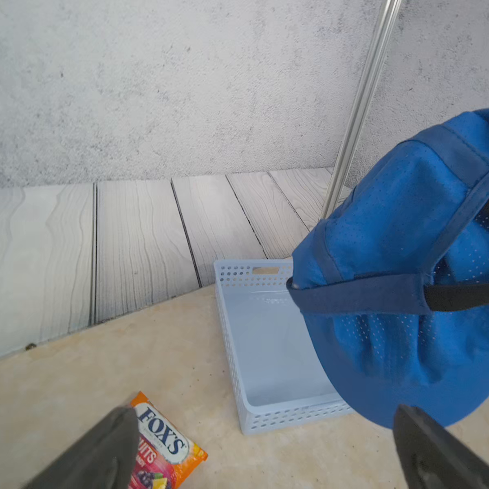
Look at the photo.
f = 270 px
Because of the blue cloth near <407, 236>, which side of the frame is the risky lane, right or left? right
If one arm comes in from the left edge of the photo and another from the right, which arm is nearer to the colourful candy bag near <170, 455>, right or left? left
